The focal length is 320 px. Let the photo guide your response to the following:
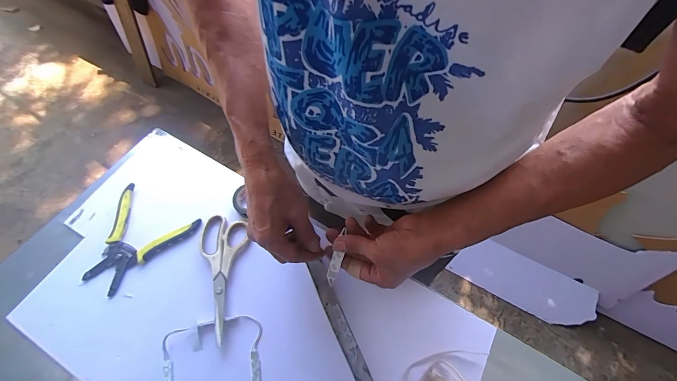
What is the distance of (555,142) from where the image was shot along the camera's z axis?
1.044 ft

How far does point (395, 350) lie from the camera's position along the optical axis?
0.425 meters

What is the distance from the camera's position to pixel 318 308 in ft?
1.478

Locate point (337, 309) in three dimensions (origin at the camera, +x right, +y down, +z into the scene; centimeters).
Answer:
(-0.2, 16.5, 44.2)

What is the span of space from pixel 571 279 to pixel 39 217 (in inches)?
85.26

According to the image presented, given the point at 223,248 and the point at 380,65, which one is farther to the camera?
the point at 223,248

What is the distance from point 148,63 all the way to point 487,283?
6.184 ft

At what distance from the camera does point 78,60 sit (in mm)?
1926

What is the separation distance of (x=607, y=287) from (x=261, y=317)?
119.4 centimetres

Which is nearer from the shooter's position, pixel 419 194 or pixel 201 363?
pixel 419 194

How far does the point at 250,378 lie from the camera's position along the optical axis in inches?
16.19

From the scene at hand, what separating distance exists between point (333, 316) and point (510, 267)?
3.204ft

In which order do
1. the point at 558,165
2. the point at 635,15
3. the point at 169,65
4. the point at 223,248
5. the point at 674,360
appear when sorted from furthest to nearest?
the point at 169,65, the point at 674,360, the point at 223,248, the point at 558,165, the point at 635,15

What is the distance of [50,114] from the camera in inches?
66.43

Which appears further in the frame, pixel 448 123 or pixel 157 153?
pixel 157 153

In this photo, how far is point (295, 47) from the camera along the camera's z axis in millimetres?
242

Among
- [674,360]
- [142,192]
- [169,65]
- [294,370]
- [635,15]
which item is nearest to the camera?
[635,15]

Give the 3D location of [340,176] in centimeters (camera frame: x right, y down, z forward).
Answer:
(0.2, -1.5, 34.4)

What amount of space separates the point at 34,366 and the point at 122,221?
0.245 meters

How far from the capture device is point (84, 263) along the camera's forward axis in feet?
1.572

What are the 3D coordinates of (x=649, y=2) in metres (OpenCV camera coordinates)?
(0.151, -0.091, 0.154)

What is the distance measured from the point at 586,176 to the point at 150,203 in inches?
23.82

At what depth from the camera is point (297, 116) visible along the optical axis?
11.78 inches
